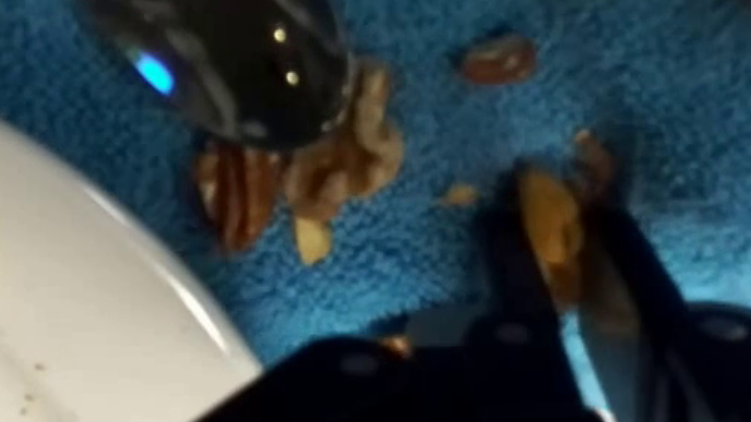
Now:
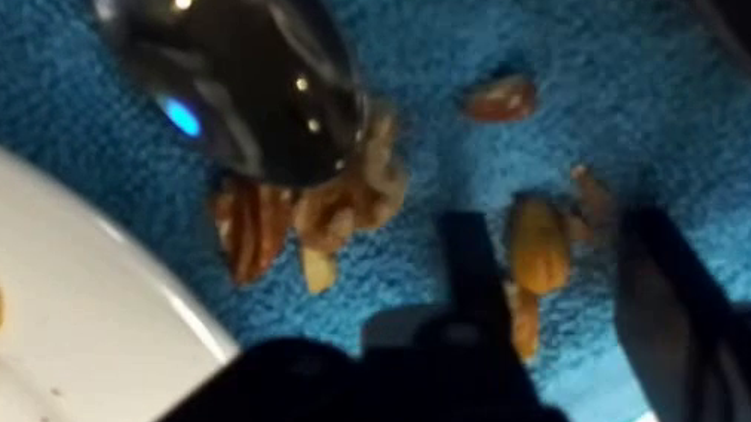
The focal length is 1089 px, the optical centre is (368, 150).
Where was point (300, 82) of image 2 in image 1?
[278, 32]
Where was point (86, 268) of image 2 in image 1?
[65, 235]
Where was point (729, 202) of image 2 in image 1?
[741, 167]
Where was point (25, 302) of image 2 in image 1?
[7, 272]
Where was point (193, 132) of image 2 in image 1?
[166, 89]
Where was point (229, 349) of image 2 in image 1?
[225, 328]
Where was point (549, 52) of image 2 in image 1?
[551, 10]
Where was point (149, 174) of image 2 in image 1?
[130, 137]
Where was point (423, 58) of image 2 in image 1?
[418, 16]
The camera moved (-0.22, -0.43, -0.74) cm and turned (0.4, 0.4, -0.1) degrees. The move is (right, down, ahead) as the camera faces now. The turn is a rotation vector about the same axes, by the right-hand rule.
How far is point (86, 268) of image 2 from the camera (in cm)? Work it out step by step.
Same point in image 1: (65, 235)
Lens distortion: small
With the camera's turn undone = (65, 235) rotated by (-0.4, -0.4, 0.1) degrees = (56, 242)
Parallax in x = 56 − 86 = -30 px
Pixels from centre = 56 − 368 = -312 px
Depth = (focal length × move right − pixels from centre × move ahead) / parallax = (1089 × (-0.22) − (-312) × (-0.74)) / (-30) = (-239.58 − 230.88) / (-30) = -470.46 / (-30) = 15.7 cm
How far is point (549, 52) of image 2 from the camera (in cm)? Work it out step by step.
Same point in image 1: (551, 10)
Lens distortion: small
With the camera's turn undone = (551, 10) rotated by (-0.4, -0.4, 0.1) degrees = (543, 18)
Parallax in y = 18 − 52 = -34 px
Pixels from centre = 18 − 150 = -132 px
Depth = (focal length × move down − pixels from centre × move ahead) / parallax = (1089 × (-0.43) − (-132) × (-0.74)) / (-34) = (-468.27 − 97.68) / (-34) = -565.95 / (-34) = 16.6 cm
